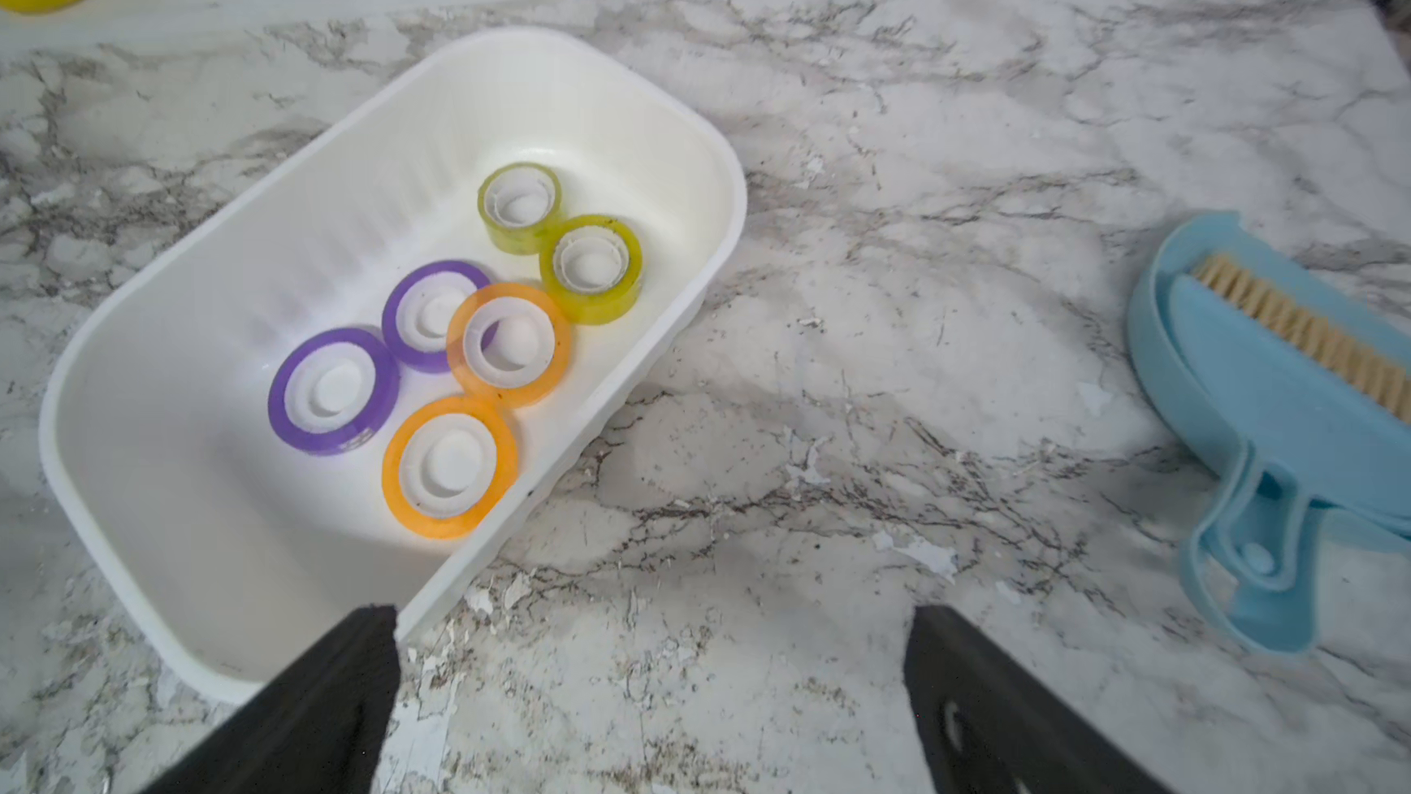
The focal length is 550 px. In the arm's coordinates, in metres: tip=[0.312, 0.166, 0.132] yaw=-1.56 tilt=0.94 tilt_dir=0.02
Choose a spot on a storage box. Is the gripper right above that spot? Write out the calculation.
Storage box: pixel (192, 439)
Going straight down, the gripper lands at: (643, 639)
Offset right in the picture ≈ -0.178 m
Offset up in the picture ≈ 0.064 m
Picture right, in the arm's axes = (cos(yaw), sin(yaw)) = (cos(-1.56), sin(-1.56)) = (0.011, -1.000)
Picture up, in the arm's axes = (-sin(yaw), cos(yaw)) = (1.000, 0.011)
Move = offset right · picture right + offset up · picture up = -0.178 · (0.011, -1.000) + 0.064 · (1.000, 0.011) = (0.062, 0.179) m
Target = tip + move = (0.312, 0.166) + (0.062, 0.179) = (0.374, 0.345) m
Distance to move = √(0.062² + 0.179²) = 0.189 m
Lined up (within 0.02 m)? 0.189 ≥ 0.02, so no
